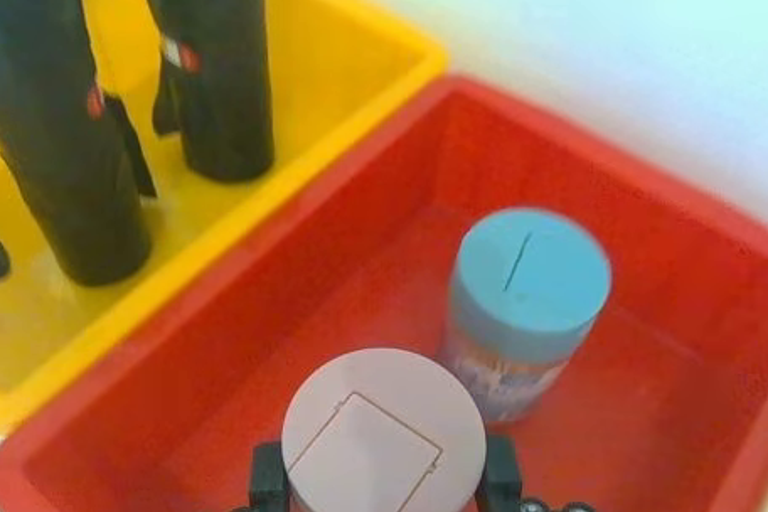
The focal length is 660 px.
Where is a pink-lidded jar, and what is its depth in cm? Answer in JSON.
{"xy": [364, 460], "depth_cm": 15.8}
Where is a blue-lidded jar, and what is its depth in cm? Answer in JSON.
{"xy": [533, 298], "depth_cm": 20.3}
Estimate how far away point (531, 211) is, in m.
0.219
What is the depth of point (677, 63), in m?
0.263
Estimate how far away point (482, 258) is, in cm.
21.0
